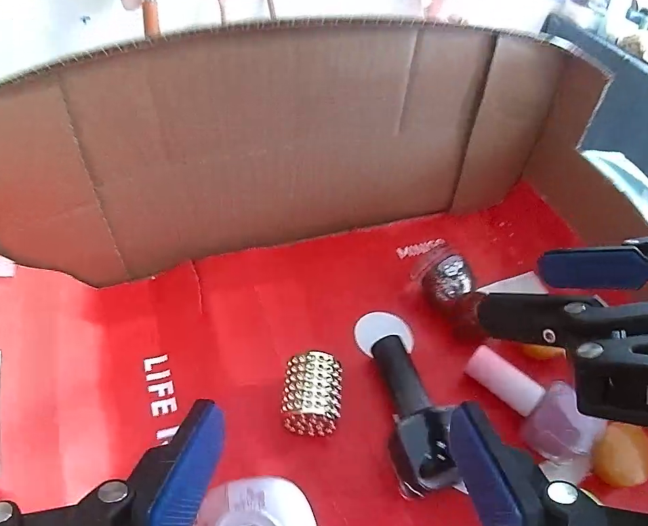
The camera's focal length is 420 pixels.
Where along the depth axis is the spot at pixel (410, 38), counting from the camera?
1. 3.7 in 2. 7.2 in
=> 2.
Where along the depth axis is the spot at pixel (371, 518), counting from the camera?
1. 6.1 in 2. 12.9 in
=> 1.
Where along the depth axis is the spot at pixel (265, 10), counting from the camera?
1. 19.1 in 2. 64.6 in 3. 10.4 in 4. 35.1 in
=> 4.
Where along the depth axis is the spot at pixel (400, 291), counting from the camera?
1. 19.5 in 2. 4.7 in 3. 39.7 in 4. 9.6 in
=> 4.
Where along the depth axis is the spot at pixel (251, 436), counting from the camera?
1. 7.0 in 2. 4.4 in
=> 1.
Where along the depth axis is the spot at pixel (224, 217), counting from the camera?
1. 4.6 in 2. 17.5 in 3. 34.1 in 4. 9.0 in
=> 4.
